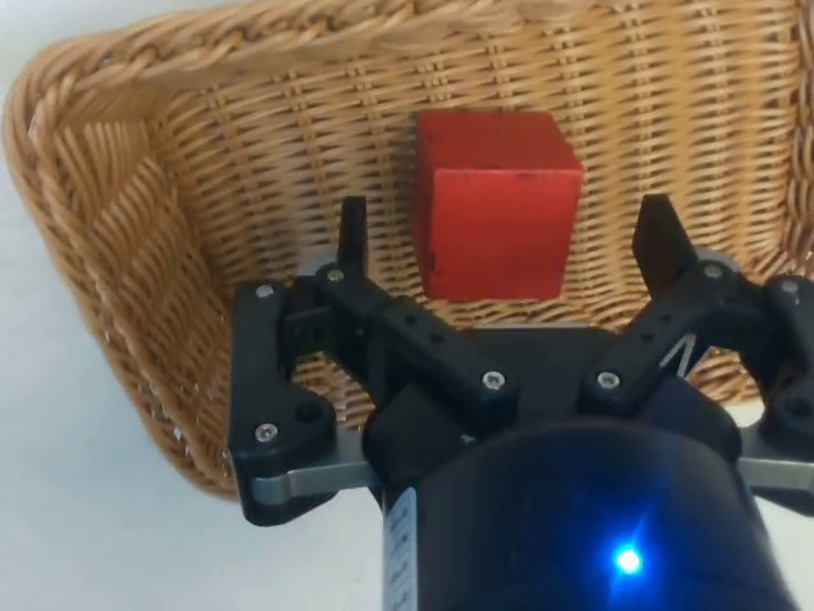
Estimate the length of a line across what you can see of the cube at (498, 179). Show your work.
Actual span ≈ 6.9 cm
Edges: (494, 300), (501, 113)
Apparent span = √((501 - 494)² + (300 - 113)²) = 187 px
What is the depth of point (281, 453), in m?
0.140
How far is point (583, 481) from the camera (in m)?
0.113
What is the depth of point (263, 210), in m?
0.302
